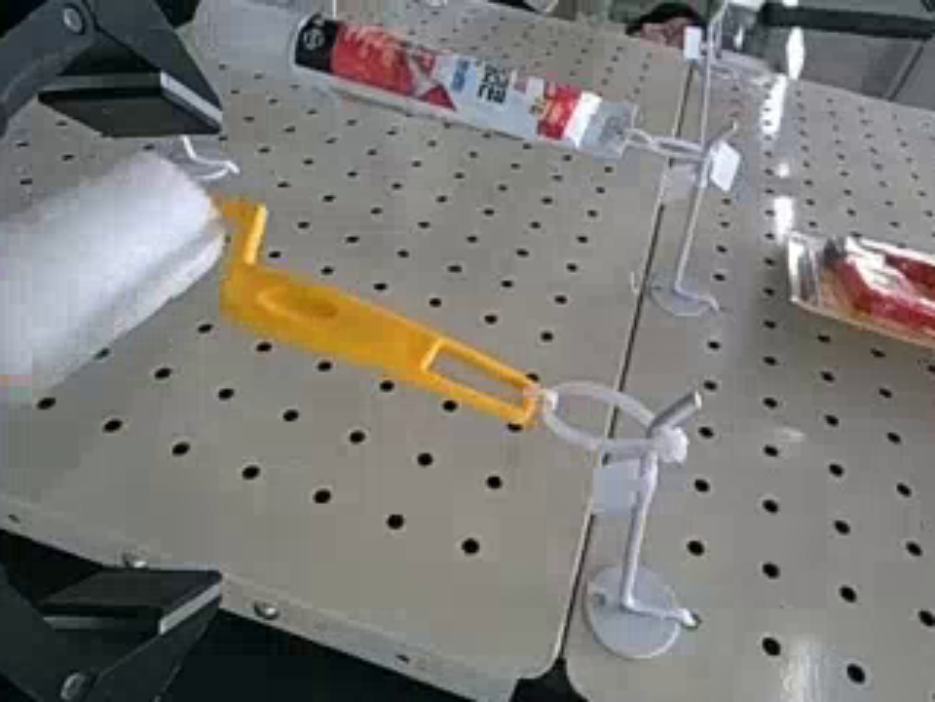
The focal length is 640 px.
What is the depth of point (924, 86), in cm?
129.9
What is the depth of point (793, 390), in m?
0.308
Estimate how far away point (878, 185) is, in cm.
47.4
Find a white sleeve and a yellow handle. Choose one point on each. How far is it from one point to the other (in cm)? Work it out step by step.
White sleeve: at (97, 288), depth ≈ 16.7 cm
Yellow handle: at (360, 331), depth ≈ 16.9 cm
Gap in the image plane ≈ 7.0 cm
Depth gap = 16.9 − 16.7 = 0.2 cm
Straight-line distance = √(gap in the image plane² + depth gap²) = √(7.0² + 0.2²) = 7.0 cm
